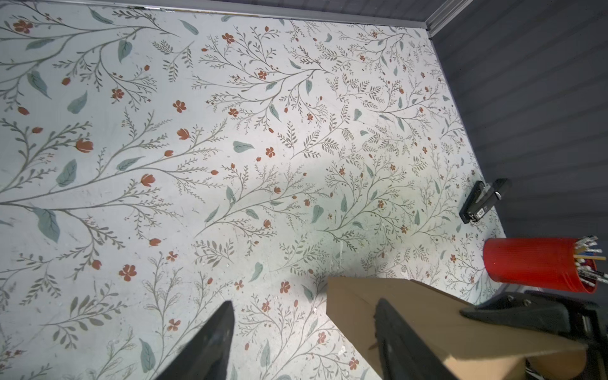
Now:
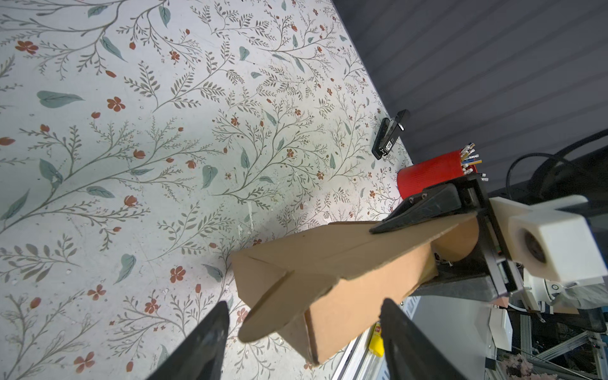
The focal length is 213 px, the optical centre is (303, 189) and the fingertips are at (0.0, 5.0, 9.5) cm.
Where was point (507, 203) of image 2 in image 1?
out of view
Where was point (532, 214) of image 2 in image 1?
out of view
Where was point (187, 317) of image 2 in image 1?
[285, 324]
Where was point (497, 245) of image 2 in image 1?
out of view
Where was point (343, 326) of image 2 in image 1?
out of view
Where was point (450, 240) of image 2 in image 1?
[549, 359]
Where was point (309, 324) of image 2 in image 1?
out of view
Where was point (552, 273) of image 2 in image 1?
out of view
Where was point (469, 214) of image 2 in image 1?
[577, 343]
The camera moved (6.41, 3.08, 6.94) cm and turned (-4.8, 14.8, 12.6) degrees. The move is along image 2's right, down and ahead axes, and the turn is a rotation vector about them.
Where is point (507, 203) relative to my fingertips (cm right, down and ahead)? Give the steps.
Same point in image 1: out of view, so can't triangulate
Depth by eye ≈ 16.2 cm
Right of the camera = (x − centre x) × depth / focal length = (507 − 303) × 16.2 / 213 = 15.5 cm
Down from the camera = (y − centre y) × depth / focal length = (203 − 189) × 16.2 / 213 = 1.1 cm
Offset = (right, down, depth) − fingertips = (15.5, 1.1, 16.2) − (0.0, 5.0, 9.5) = (15.5, -3.9, 6.7) cm
Would closing now pinch that exact spot? no
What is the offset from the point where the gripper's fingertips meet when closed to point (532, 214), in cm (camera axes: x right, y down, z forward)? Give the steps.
Same point in image 1: out of view, so can't triangulate
Depth by eye ≈ 12.8 cm
Right of the camera = (x − centre x) × depth / focal length = (532 − 303) × 12.8 / 213 = 13.8 cm
Down from the camera = (y − centre y) × depth / focal length = (214 − 189) × 12.8 / 213 = 1.5 cm
Offset = (right, down, depth) − fingertips = (13.8, 1.5, 12.8) − (0.0, 5.0, 9.5) = (13.8, -3.5, 3.3) cm
Would closing now pinch that exact spot? no
